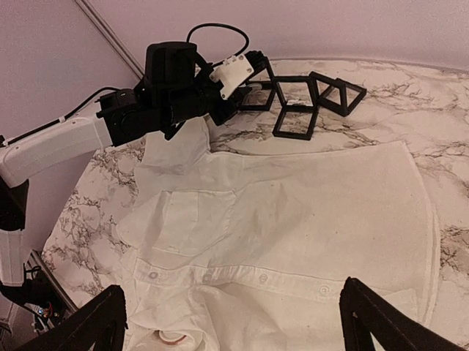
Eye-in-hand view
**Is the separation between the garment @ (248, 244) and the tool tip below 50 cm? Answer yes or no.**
yes

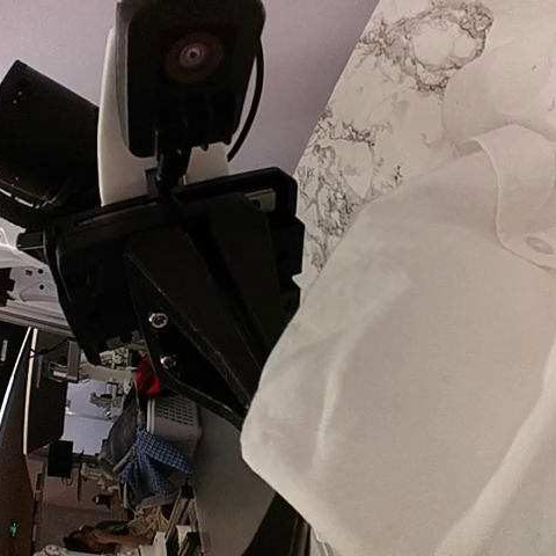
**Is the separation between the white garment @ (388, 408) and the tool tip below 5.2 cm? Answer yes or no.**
yes

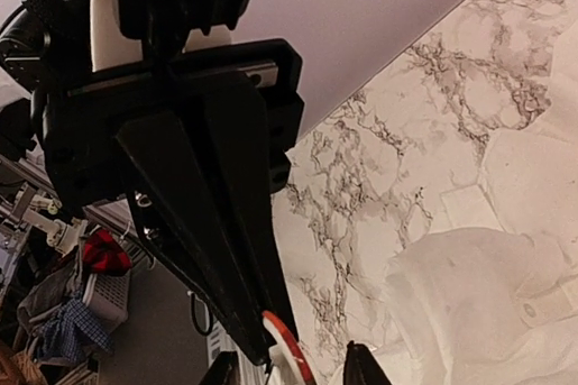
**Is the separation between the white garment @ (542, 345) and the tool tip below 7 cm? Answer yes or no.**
no

